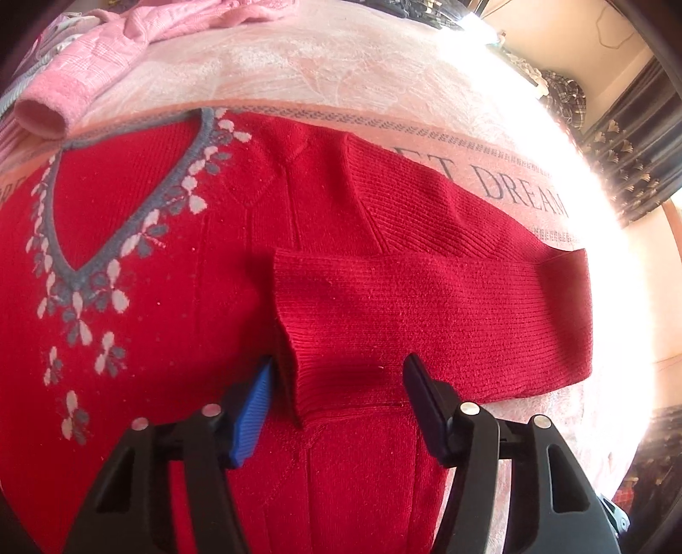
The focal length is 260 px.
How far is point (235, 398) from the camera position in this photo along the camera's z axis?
0.257 ft

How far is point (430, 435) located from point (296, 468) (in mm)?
69

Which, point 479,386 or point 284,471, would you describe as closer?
point 284,471

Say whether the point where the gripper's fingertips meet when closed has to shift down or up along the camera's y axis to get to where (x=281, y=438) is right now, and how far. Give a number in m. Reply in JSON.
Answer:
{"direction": "down", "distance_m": 0.035}

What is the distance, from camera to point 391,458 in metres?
0.12

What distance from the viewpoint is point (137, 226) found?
0.12 m

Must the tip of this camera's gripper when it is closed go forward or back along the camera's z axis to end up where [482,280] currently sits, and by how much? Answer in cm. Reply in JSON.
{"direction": "forward", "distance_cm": 2.4}

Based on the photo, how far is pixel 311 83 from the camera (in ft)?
0.66

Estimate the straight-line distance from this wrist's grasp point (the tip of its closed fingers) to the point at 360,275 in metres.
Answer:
0.04

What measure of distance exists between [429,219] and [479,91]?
393 millimetres

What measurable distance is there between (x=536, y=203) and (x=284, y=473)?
34.6 centimetres

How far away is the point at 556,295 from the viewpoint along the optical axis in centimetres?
16.4

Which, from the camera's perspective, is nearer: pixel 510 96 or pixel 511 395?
pixel 511 395

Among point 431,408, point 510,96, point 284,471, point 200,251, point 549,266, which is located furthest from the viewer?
point 510,96

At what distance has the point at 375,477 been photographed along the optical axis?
111 mm

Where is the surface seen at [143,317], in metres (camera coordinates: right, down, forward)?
(-0.099, 0.014, 0.104)

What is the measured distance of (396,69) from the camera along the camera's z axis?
259mm

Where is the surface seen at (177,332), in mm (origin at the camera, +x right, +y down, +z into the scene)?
(-79, 21, 107)

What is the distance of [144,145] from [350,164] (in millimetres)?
157

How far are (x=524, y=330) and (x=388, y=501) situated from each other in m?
0.14

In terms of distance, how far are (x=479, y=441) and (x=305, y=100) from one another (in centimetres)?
26.1

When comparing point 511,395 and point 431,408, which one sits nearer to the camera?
point 431,408

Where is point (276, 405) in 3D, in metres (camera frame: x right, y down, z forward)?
(-0.030, 0.054, 0.112)

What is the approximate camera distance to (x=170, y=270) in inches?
4.51

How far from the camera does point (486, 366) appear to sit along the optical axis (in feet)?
0.43

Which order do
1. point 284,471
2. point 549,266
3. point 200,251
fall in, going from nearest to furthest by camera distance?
point 284,471, point 200,251, point 549,266

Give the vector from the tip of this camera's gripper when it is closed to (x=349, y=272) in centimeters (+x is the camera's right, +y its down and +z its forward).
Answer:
(0.5, -4.4, 0.1)
